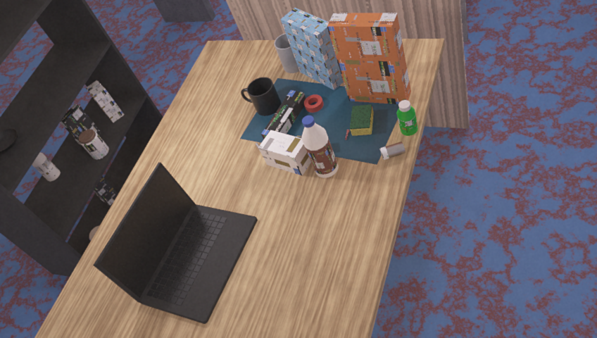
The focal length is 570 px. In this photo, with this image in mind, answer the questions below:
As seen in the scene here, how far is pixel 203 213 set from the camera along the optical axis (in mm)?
1576

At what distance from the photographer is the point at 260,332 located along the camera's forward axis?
132.2 cm

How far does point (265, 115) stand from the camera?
1.768m

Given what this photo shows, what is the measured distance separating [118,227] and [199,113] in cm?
59.7

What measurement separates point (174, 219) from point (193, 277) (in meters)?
0.178

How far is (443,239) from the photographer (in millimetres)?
2091

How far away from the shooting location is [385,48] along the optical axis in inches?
58.52

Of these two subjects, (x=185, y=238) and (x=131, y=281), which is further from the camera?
(x=185, y=238)

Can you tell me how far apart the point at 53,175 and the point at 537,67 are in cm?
211.6

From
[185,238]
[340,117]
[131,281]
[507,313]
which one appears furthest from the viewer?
[507,313]

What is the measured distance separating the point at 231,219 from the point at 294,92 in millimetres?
451

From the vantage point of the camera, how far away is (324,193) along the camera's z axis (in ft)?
4.980

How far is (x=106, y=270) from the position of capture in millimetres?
1351

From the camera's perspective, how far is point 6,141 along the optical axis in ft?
6.937

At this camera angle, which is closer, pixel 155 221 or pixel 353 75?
pixel 155 221

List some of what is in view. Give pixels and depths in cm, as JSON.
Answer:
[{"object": "box", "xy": [285, 152], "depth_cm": 154.0}, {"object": "sponge", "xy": [361, 120], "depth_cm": 159.9}]

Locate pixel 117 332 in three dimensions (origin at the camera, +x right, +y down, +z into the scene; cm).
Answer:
(-45.3, 41.1, 143.0)

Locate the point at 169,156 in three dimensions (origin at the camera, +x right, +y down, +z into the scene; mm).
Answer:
(-403, -38, 1778)
